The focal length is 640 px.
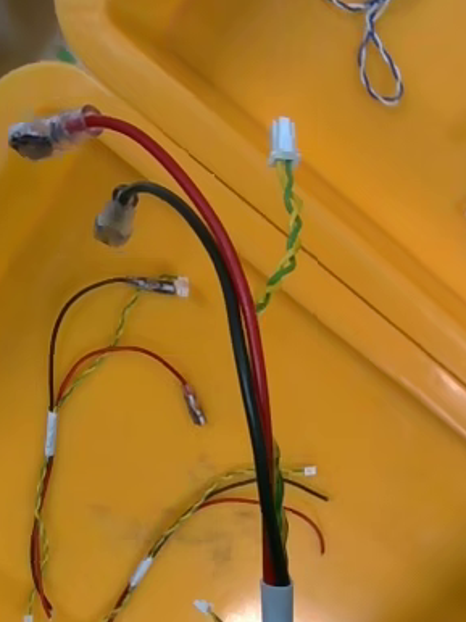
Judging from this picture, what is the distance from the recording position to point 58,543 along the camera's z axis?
33.1 cm

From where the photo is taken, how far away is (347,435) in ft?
0.98

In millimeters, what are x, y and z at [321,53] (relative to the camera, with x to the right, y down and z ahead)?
(36, -102, 258)

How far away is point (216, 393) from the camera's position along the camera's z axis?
300 mm

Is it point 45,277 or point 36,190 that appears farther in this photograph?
point 45,277

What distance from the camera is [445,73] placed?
0.834 ft

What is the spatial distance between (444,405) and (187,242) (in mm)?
129

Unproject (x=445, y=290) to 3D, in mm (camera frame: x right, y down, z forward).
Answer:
(93, -9, 273)

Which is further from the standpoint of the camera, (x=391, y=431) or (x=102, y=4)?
(x=391, y=431)

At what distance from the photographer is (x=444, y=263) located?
274 millimetres

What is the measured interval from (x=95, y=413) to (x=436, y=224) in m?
0.18

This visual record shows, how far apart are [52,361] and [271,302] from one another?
0.10 m

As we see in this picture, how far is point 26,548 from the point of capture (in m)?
0.33

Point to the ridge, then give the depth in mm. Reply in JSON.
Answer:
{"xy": [436, 352], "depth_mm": 220}

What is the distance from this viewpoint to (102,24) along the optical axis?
0.20 meters

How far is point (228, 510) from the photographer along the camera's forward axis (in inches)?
12.45

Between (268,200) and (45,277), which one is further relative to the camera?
(45,277)

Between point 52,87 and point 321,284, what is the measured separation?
0.11 metres
